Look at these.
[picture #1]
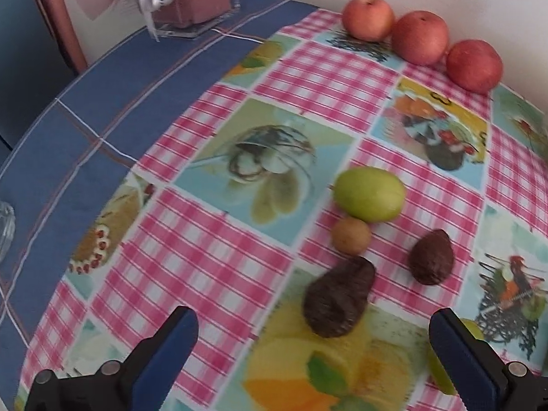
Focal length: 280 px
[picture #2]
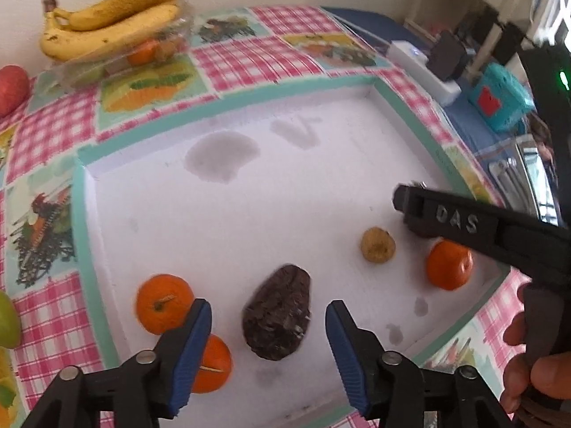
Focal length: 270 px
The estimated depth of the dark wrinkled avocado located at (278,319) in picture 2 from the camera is 136 mm.
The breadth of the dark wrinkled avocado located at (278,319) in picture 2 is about 36 mm.
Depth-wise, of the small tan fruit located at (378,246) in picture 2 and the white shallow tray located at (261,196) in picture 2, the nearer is the small tan fruit.
